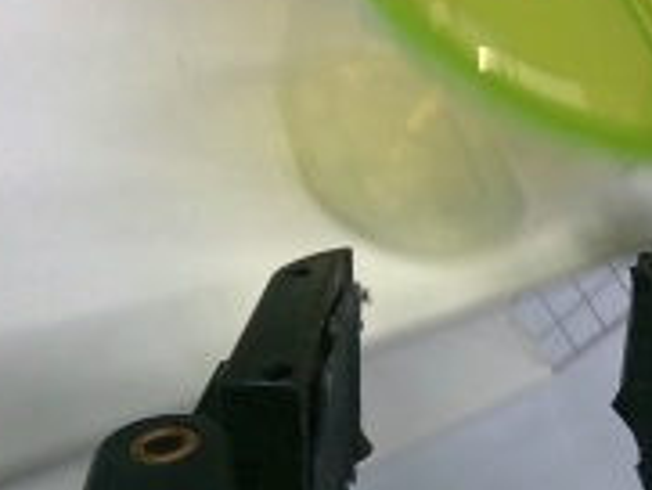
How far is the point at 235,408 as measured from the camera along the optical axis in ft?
0.25

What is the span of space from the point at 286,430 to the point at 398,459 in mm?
328

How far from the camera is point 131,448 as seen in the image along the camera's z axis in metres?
0.07

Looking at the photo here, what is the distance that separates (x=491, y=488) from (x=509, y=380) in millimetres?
62

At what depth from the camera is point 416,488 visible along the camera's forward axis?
0.38m

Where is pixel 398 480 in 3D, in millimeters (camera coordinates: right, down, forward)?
(36, 117, 380)

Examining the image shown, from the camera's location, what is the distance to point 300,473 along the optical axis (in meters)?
0.07

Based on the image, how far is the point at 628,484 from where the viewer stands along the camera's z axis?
17.16 inches

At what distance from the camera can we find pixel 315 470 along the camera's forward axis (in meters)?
0.08

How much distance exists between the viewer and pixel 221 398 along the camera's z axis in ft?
0.25

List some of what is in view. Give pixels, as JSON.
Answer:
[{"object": "container", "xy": [506, 37]}]

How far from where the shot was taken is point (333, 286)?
0.10 meters

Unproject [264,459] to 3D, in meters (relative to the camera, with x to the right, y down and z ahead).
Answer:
(-0.006, 0.021, 0.075)
